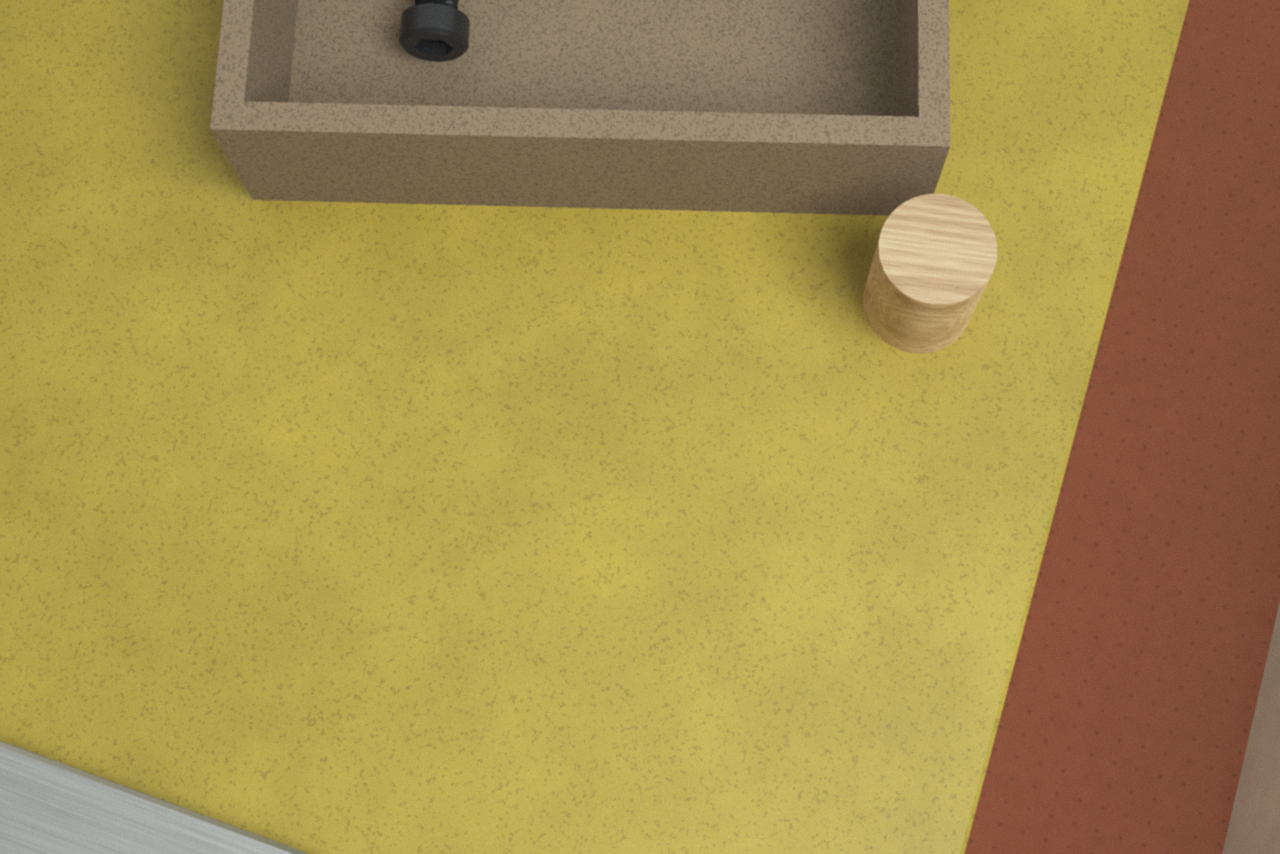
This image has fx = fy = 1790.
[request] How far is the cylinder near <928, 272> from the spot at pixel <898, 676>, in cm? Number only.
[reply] 16.7
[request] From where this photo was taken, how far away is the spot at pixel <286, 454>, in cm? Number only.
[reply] 76.9
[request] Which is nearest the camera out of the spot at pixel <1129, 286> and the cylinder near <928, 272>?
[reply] cylinder near <928, 272>
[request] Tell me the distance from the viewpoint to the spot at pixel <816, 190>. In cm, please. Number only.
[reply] 76.7
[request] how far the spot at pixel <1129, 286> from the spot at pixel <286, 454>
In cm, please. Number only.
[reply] 119.2
